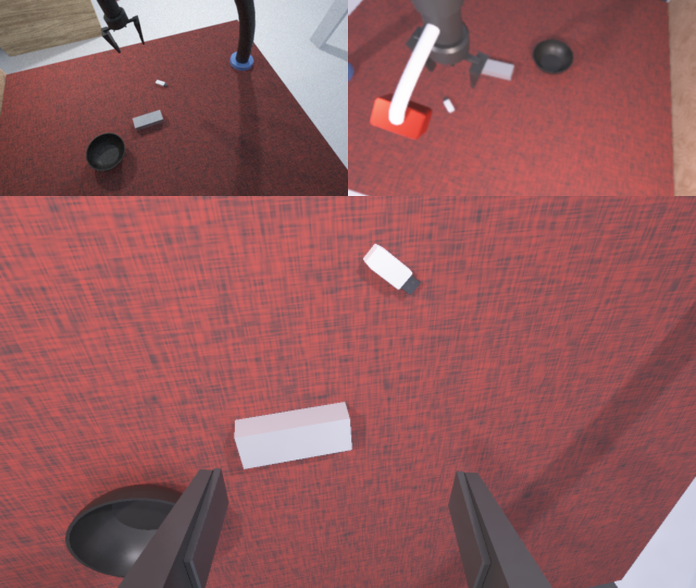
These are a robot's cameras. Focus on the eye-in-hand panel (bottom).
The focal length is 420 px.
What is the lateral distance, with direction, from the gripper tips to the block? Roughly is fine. 0.04 m to the left
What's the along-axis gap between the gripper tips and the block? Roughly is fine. About 0.18 m
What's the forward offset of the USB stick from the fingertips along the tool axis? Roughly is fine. About 0.21 m
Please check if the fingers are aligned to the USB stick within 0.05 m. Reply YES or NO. YES
